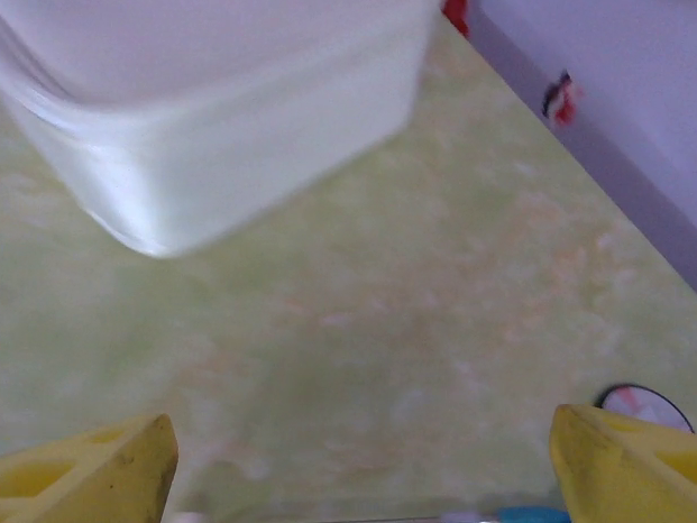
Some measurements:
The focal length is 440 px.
1. At what distance from the camera does the spot at pixel (515, 287) appear? Answer in a sentence.
Along the camera's viewing axis, the spot at pixel (515, 287) is 9.8 in out.
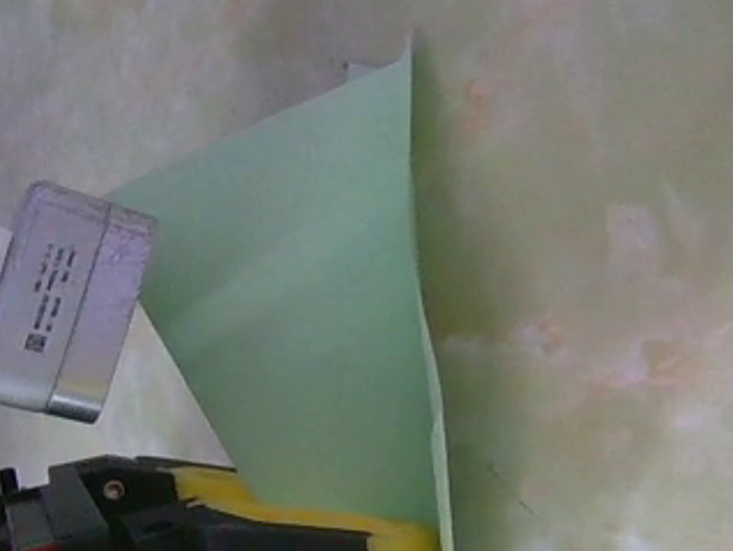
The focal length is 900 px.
2. At what distance from the camera does the spot at pixel (17, 346) appear? Answer in a sentence.
Along the camera's viewing axis, the spot at pixel (17, 346) is 7.1 in out.
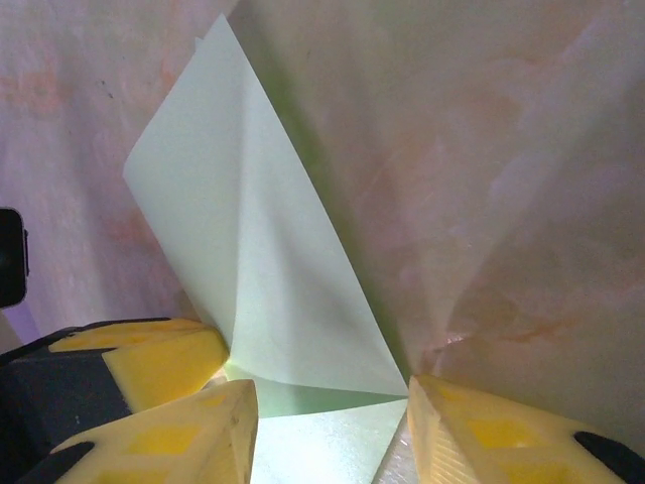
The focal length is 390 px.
3. At what distance from the camera does the spot at pixel (36, 351) appear? Answer in a sentence.
Along the camera's viewing axis, the spot at pixel (36, 351) is 5.7 in out.
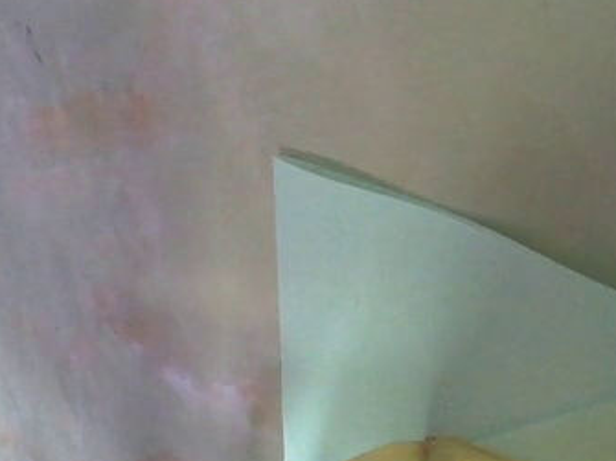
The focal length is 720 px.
4. At what distance from the camera does the spot at pixel (50, 114) appear? Answer in a sentence.
Along the camera's viewing axis, the spot at pixel (50, 114) is 7.1 in out.
